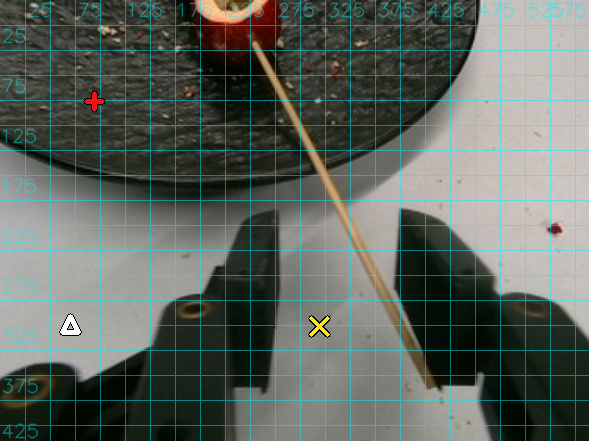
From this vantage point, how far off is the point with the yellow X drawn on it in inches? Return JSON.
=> {"answer_in": 4.7}
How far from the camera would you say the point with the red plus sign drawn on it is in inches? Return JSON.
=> {"answer_in": 4.9}
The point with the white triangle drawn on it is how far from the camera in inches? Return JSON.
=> {"answer_in": 4.5}
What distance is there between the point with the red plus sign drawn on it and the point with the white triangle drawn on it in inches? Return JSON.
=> {"answer_in": 2.7}
